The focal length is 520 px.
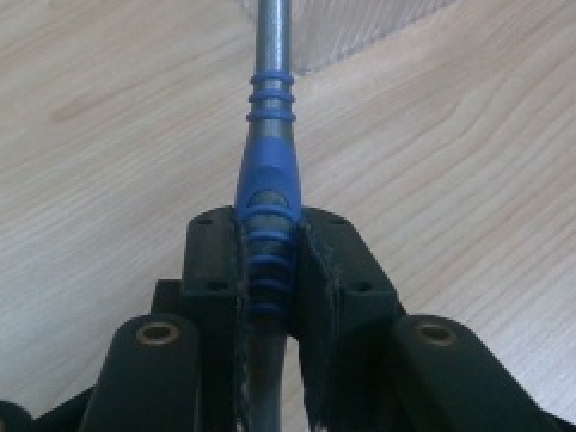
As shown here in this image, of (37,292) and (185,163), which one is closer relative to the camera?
(37,292)

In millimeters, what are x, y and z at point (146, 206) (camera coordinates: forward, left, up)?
(205, 57, 4)

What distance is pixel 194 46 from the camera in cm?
23.7

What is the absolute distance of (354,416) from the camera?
0.082 m

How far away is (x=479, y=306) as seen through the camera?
0.681 feet

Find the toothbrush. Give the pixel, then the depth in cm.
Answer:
(266,151), 11.2 cm

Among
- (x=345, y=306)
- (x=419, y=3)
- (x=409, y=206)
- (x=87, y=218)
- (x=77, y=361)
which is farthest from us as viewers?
(x=419, y=3)

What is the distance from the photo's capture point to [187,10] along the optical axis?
24.4 cm

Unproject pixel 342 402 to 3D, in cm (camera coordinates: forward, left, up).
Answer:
(8.1, -0.8, -2.9)

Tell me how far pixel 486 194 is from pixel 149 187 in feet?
0.456

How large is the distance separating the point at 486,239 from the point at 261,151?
5.43 inches

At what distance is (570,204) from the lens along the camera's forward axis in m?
0.230

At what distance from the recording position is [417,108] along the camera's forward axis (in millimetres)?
239

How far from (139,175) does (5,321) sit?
77mm

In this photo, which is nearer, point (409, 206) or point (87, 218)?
point (87, 218)

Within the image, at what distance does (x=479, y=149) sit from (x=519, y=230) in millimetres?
38

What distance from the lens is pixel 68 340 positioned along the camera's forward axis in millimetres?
181

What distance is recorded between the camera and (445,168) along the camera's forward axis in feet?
0.753
